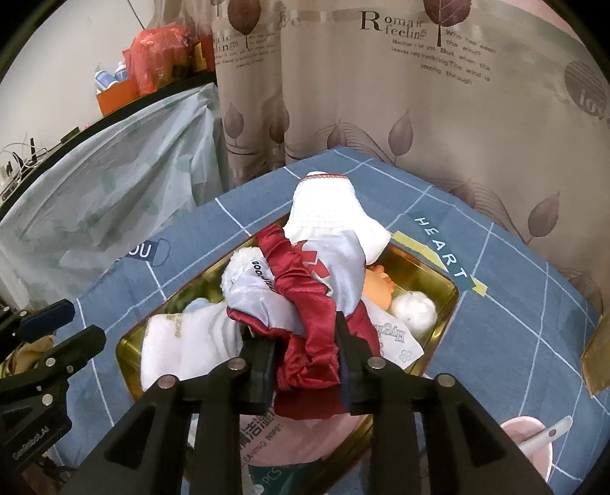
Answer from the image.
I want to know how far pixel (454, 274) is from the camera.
229mm
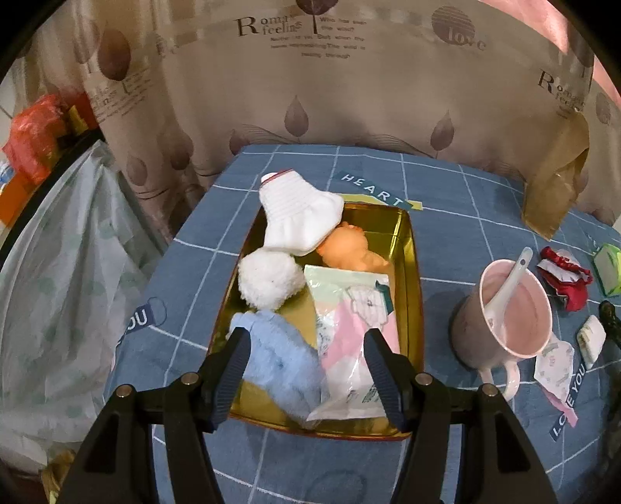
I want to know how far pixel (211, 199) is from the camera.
361mm
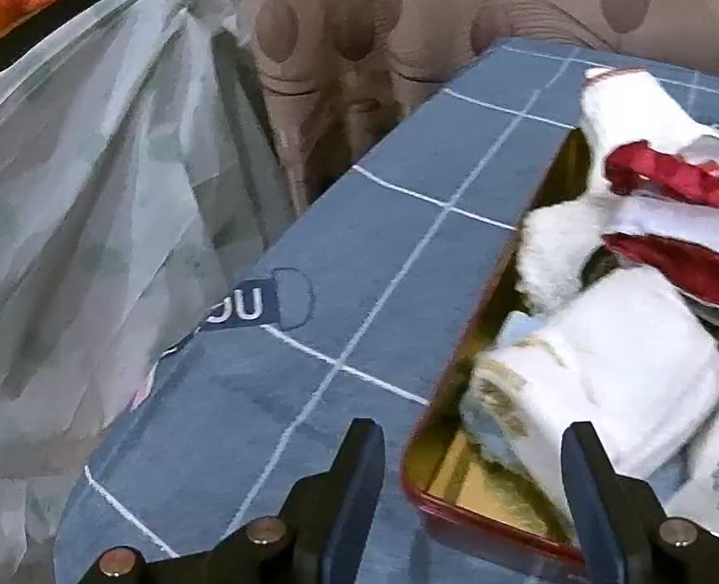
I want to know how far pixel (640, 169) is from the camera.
177mm
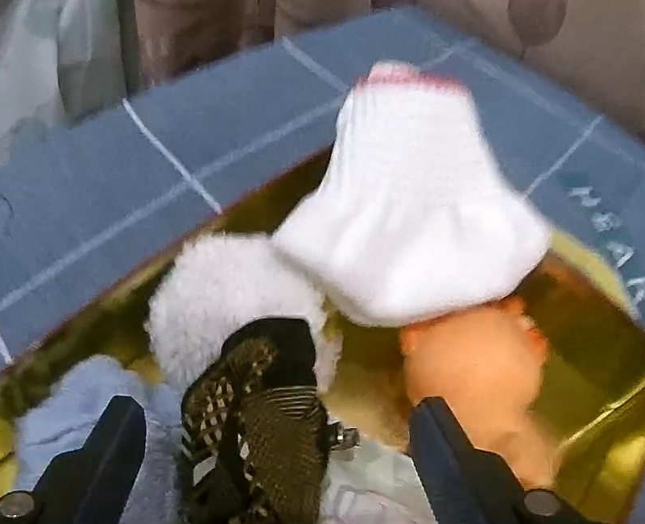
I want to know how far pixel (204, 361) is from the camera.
158mm
